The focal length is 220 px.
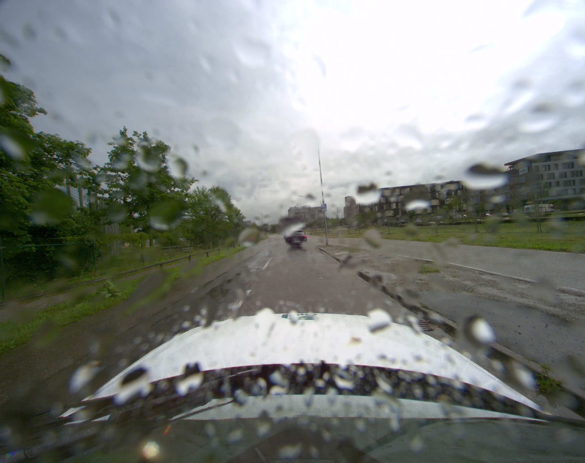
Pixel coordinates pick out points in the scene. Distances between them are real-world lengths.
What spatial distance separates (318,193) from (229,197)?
2101cm

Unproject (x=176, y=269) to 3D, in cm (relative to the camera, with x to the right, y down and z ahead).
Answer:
(-534, 172, 974)

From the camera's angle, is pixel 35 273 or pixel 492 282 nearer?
pixel 492 282

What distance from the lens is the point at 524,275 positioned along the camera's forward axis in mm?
4846

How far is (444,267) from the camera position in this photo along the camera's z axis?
6.28m

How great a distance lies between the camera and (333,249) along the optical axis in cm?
1411

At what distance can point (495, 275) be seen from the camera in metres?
5.14

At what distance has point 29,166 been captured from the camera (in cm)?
809

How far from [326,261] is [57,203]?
14.7 metres

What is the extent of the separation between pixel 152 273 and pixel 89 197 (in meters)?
13.7

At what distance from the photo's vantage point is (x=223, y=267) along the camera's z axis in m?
9.63

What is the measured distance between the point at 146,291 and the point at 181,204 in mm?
12658

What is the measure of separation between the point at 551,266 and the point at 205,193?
34.1 meters

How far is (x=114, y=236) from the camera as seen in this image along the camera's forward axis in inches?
385

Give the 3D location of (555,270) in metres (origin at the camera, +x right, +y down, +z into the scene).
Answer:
(5.74, 0.88, 4.86)

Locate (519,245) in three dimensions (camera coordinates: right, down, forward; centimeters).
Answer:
(796, 54, 782)

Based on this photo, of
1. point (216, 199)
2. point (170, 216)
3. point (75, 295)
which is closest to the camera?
point (75, 295)

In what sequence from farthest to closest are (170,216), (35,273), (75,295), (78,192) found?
(170,216) → (78,192) → (35,273) → (75,295)

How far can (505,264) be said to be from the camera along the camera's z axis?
5.83m

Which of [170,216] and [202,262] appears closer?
[202,262]

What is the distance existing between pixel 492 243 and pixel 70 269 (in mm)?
19271

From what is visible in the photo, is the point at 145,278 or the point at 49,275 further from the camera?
the point at 49,275

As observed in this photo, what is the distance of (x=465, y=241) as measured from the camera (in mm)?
10439
